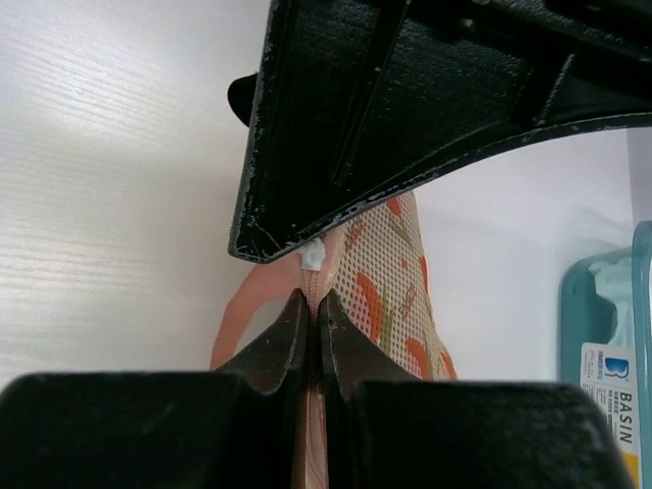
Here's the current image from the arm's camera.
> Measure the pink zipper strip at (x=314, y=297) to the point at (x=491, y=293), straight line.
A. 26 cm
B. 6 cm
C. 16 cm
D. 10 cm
A. 26 cm
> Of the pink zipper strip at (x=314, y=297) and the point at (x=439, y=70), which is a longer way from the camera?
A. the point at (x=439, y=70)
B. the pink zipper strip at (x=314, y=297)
B. the pink zipper strip at (x=314, y=297)
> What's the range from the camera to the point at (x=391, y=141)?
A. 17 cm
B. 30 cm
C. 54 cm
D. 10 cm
D. 10 cm
